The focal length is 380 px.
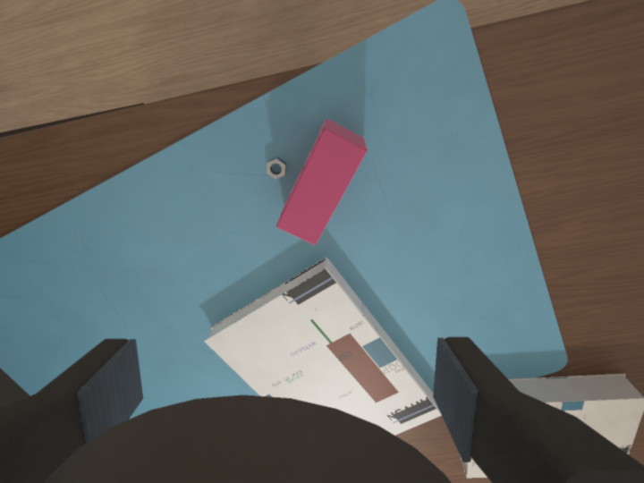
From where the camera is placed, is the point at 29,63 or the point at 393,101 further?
the point at 29,63

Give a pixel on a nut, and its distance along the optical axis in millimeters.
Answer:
(274, 173), 342 millimeters

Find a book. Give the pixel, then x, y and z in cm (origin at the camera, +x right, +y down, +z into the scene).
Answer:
(324, 351), at (0.2, 11.7, 40.4)

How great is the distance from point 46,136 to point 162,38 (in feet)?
2.829

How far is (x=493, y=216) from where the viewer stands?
14.01 inches

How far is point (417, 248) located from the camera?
1.224ft

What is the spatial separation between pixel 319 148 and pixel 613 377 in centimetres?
42.0

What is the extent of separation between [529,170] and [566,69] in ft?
0.270

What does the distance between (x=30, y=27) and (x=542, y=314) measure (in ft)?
4.550

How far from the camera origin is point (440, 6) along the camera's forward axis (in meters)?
0.287

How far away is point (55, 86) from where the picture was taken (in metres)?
1.112

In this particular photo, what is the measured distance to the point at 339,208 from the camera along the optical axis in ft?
1.179

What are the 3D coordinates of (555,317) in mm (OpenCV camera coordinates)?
(247, 81, 403)

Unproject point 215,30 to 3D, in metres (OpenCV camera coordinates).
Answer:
(-0.289, -0.570, 1.034)

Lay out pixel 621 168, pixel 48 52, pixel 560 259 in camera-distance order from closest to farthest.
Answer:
pixel 621 168 → pixel 560 259 → pixel 48 52

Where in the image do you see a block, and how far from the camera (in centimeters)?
(322, 182), 29.5 centimeters

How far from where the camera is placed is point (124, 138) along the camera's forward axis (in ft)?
1.121

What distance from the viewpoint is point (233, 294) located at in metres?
0.405

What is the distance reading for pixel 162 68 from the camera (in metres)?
1.080

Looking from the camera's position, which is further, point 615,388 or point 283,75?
point 615,388
